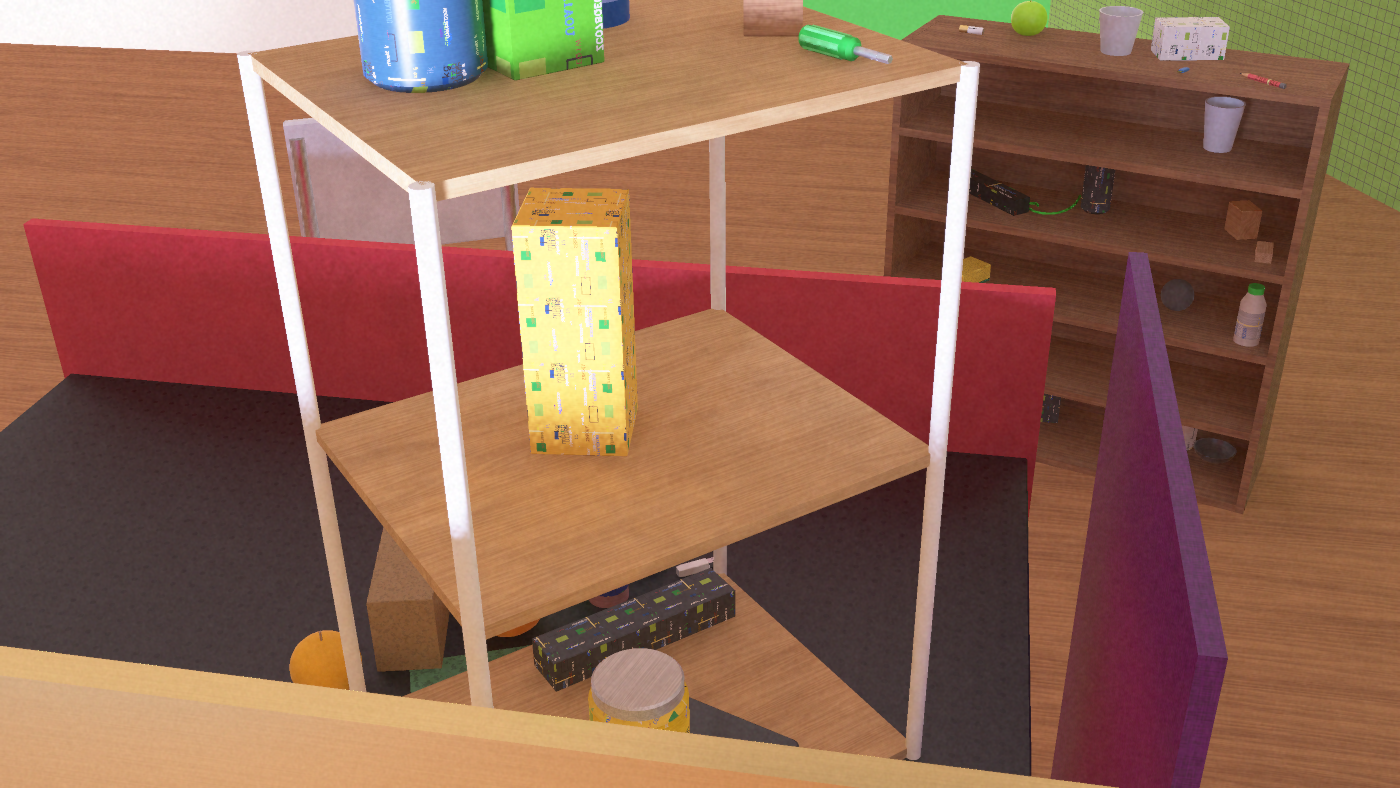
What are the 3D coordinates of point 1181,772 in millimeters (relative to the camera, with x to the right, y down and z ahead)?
(355, 279, 1037)

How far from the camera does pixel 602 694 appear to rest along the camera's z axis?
1.14 meters

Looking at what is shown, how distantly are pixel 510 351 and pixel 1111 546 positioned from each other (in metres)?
0.77

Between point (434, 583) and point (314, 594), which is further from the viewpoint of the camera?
point (314, 594)

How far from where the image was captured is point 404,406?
3.919 feet

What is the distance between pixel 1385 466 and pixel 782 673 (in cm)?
223.7

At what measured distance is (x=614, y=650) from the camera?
1362mm

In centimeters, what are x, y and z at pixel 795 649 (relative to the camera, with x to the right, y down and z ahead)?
(9.4, 25.3, 139.3)

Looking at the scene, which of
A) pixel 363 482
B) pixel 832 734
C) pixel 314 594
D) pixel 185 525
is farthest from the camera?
pixel 185 525

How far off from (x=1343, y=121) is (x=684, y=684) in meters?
4.10

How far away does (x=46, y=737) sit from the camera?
700mm

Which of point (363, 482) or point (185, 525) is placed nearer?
point (363, 482)

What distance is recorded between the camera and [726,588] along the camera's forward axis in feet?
4.67

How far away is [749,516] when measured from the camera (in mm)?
1045

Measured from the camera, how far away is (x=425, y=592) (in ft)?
4.46

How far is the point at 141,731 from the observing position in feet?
2.25

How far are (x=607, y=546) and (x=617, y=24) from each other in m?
0.39

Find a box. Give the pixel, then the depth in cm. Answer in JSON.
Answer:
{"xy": [577, 319], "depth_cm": 106.2}
